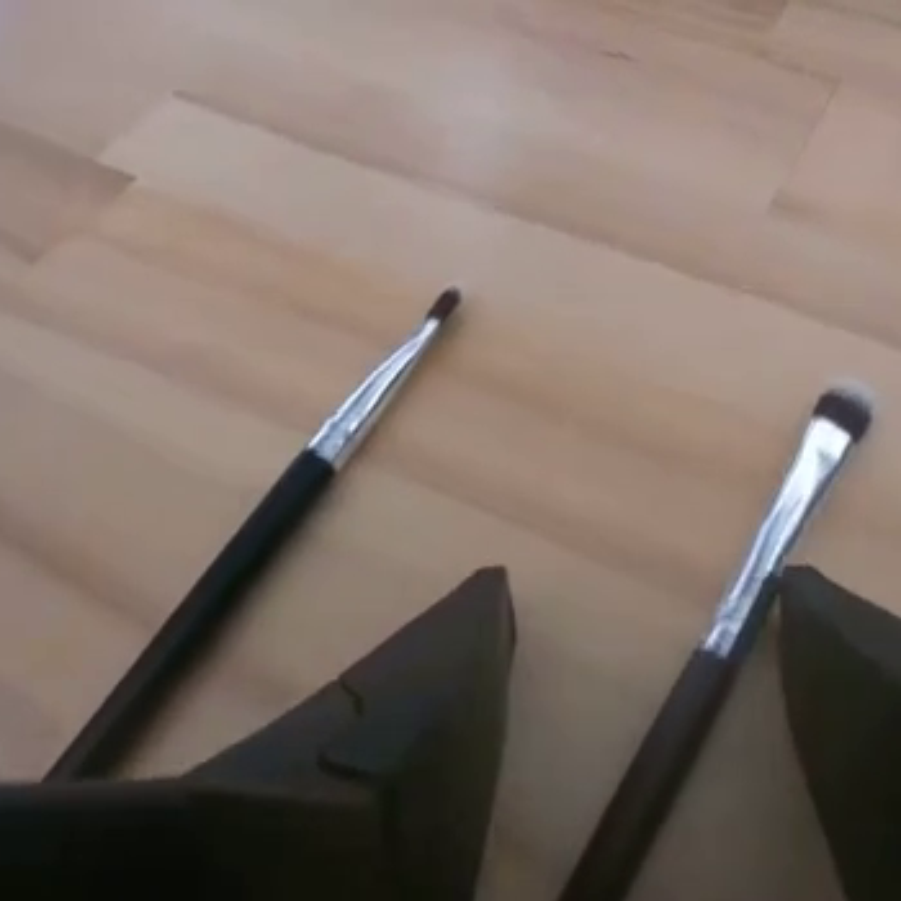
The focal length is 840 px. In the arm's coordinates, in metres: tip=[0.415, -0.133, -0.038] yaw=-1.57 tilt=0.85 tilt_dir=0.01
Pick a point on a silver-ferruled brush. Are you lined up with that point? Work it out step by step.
Silver-ferruled brush: pixel (745, 601)
Going straight down, the gripper lands at: (650, 610)
Offset right in the picture ≈ 0.006 m
Offset up in the picture ≈ -0.008 m
Picture right, in the arm's axes = (cos(yaw), sin(yaw)) = (cos(-1.57), sin(-1.57)) = (0.001, -1.000)
Picture up, in the arm's axes = (-sin(yaw), cos(yaw)) = (1.000, 0.001)
Move = offset right × picture right + offset up × picture up = 0.006 × (0.001, -1.000) + (-0.008) × (1.000, 0.001) = (-0.008, -0.006) m
Goal = tip + move = (0.415, -0.133) + (-0.008, -0.006) = (0.407, -0.139) m
Length of the move = √((-0.008)² + (-0.006)²) = 0.010 m
Lined up (within 0.02 m)? 0.010 < 0.02, so yes
